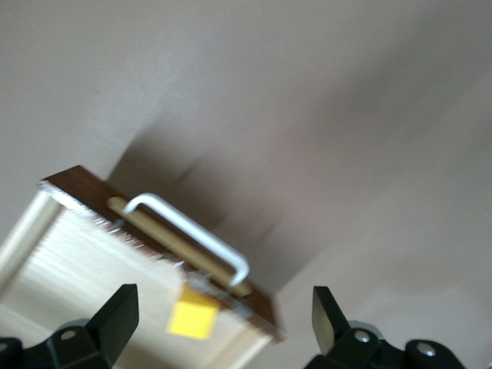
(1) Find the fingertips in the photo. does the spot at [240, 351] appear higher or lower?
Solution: The spot at [240, 351] is lower in the photo.
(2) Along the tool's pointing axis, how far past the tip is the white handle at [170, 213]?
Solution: Around 0.19 m to go.
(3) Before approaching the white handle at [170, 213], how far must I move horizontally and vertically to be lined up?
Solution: Needs 0.08 m left and 0.01 m up to point at the white handle at [170, 213].
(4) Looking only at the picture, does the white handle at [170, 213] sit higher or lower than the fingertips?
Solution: The white handle at [170, 213] is higher in the picture.
